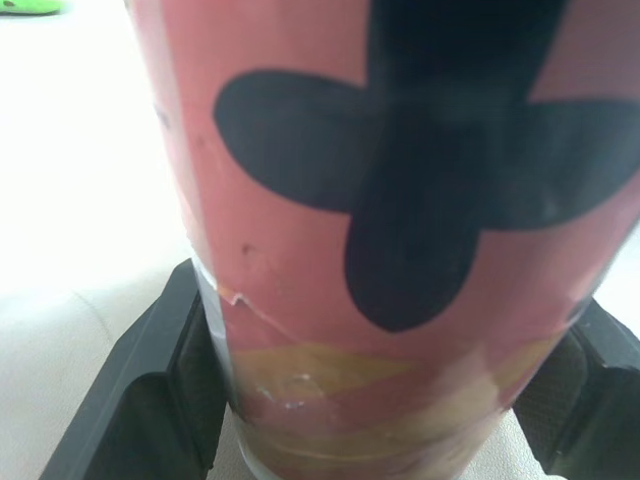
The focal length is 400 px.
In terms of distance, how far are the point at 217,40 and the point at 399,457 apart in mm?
61

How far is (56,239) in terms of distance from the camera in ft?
0.412

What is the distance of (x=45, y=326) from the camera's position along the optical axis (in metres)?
0.102

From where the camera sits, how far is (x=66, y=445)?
53mm

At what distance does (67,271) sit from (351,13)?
0.114m

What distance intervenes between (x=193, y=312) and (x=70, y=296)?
0.219 feet

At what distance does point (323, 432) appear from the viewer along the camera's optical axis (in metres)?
0.058

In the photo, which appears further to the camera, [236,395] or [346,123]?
[236,395]

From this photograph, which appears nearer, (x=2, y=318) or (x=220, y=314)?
(x=220, y=314)

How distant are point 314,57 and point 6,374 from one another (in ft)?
0.334

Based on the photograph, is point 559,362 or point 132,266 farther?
point 132,266

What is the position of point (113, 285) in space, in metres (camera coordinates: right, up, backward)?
(-0.059, -0.013, -0.114)

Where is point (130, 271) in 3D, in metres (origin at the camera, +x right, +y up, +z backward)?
(-0.056, -0.009, -0.119)

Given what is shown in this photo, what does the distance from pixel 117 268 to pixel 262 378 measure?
81mm

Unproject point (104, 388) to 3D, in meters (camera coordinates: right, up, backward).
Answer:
(-0.030, -0.021, -0.056)

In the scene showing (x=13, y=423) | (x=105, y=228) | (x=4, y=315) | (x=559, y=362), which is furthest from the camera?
(x=105, y=228)

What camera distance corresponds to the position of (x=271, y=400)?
59mm

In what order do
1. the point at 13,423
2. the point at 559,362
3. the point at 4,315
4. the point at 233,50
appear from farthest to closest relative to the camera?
the point at 4,315 > the point at 13,423 > the point at 559,362 > the point at 233,50

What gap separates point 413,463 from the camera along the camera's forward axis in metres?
0.062

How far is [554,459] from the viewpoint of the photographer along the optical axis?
6.4 cm

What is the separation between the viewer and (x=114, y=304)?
10.9 cm

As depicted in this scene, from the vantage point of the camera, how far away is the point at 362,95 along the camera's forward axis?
3.9cm

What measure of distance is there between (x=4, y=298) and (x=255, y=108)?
0.349 feet
